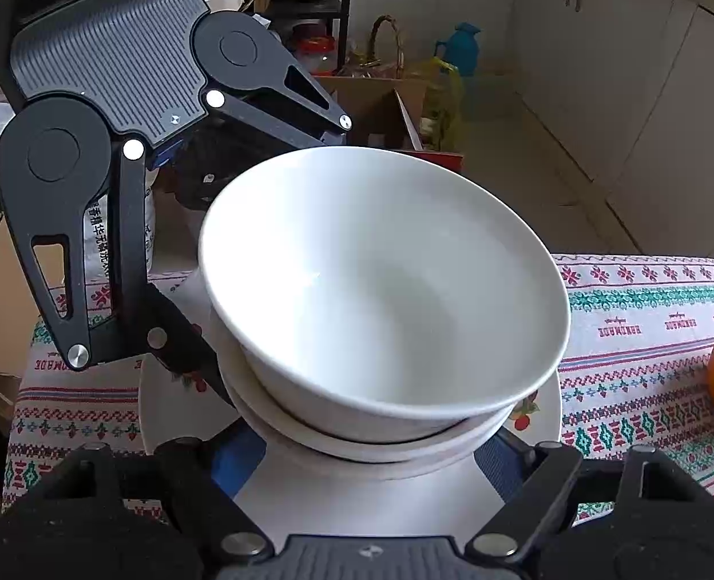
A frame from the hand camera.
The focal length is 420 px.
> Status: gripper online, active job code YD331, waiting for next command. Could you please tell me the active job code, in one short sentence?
The active job code is YD331.
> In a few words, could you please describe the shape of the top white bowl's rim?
Round, like a circle.
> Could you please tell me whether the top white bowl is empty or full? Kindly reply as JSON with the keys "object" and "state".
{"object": "top white bowl", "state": "empty"}
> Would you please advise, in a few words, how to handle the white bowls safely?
Grip gently and keep them steady.
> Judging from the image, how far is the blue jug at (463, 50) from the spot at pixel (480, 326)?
152.5 centimetres.
